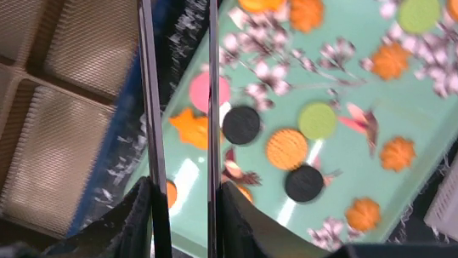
Do you know how wide the orange flower-shaped cookie at (x=389, y=60) is? about 38 millimetres
gripper aperture needed for the black cookie at (x=242, y=120)? about 43 millimetres
what is distance between the orange flower-shaped cookie at (x=389, y=60) and the black cookie at (x=242, y=120) about 183 millimetres
